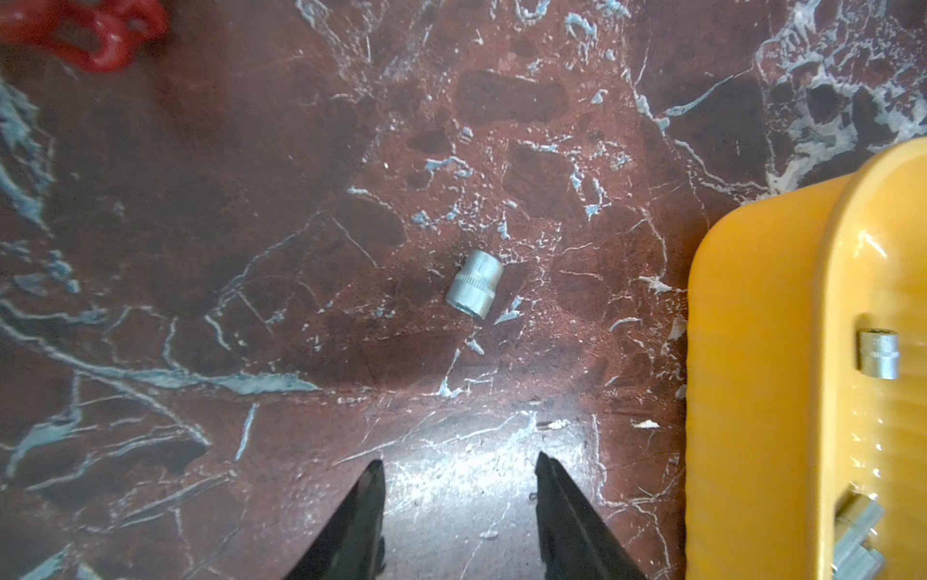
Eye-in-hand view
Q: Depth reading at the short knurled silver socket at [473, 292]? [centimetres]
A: 12.9
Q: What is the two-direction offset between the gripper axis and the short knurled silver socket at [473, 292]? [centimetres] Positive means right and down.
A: [+0.4, -2.9]
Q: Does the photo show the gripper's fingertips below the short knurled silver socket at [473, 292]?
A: yes
